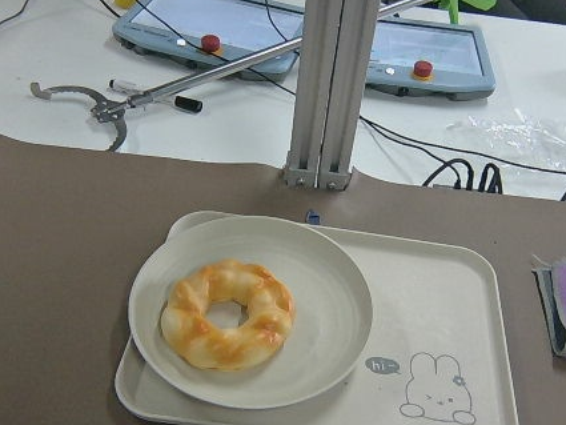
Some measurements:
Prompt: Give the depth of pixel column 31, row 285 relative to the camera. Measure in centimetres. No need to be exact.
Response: 53 centimetres

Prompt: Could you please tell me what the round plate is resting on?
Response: The round plate is resting on a light-coloured tray.

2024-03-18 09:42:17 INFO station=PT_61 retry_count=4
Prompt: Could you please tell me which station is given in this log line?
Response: PT_61

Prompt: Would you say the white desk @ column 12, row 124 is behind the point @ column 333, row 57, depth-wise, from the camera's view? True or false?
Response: true

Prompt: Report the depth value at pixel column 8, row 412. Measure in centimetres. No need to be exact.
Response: 45 centimetres

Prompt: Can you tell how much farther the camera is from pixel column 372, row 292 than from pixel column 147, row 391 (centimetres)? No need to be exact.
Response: 8 centimetres

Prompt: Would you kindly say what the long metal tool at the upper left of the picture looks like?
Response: It looks like a reaching grabber tool with a curved claw at its end.

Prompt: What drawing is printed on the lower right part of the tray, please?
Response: A simple outlined bunny.

